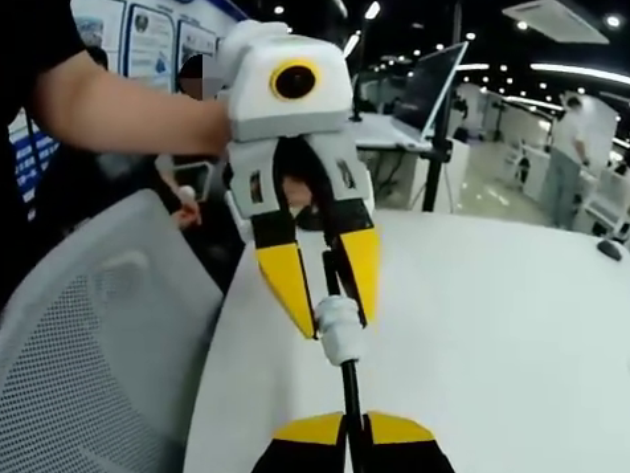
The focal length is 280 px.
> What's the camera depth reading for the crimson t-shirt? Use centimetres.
No crimson t-shirt visible.
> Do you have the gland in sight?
Yep.
